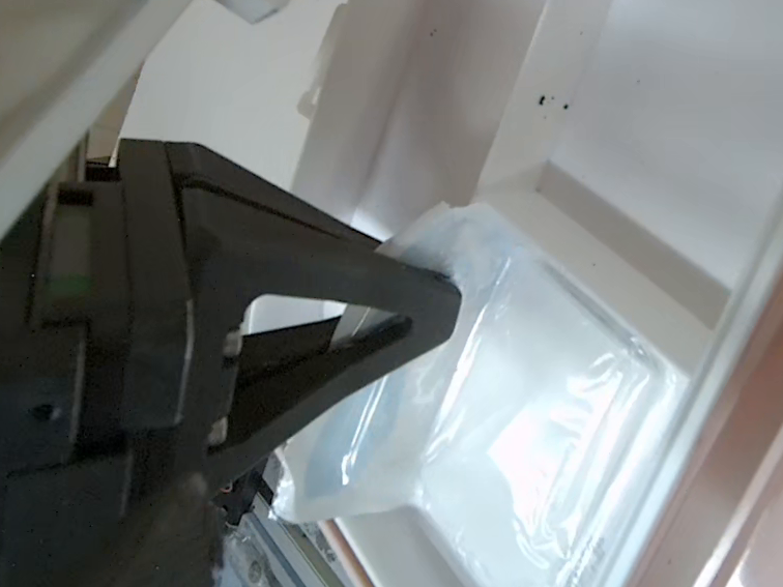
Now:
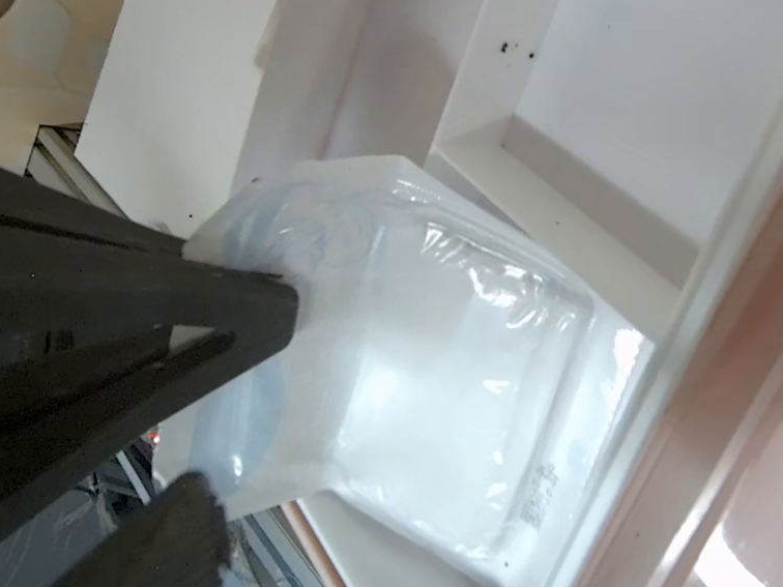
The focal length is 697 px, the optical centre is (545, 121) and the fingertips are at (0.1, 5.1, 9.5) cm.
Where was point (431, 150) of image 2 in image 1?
[475, 195]
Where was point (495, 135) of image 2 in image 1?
[531, 181]
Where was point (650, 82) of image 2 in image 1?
[677, 131]
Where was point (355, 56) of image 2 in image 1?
[393, 106]
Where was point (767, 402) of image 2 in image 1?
out of view
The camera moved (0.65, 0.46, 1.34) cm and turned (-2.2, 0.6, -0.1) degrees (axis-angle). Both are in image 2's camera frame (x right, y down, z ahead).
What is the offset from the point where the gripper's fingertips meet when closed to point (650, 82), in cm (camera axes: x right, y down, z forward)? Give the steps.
In image 1: (677, 131)
Lens distortion: small, but non-square pixels can throw off triangulation
Depth ≈ 16.9 cm
Right of the camera = (x - centre x) × depth / focal length = (650 - 545) × 16.9 / 697 = 2.5 cm
Down from the camera = (y - centre y) × depth / focal length = (82 - 121) × 16.9 / 697 = -0.9 cm
From the fingertips = (right, down, depth) - fingertips = (2.5, -0.9, 16.9) - (0.1, 5.1, 9.5) = (2.4, -6.0, 7.4) cm
Between the fingers? no
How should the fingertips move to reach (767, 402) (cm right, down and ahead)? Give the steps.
In image 1: out of view, so can't triangulate
Depth ≈ 14.2 cm
Right of the camera ≈ 4.5 cm
Down from the camera ≈ 5.3 cm
From the fingertips = (right, down, depth) - fingertips = (4.5, 5.3, 14.2) - (0.1, 5.1, 9.5) = (4.4, 0.2, 4.7) cm
Between the fingers? no
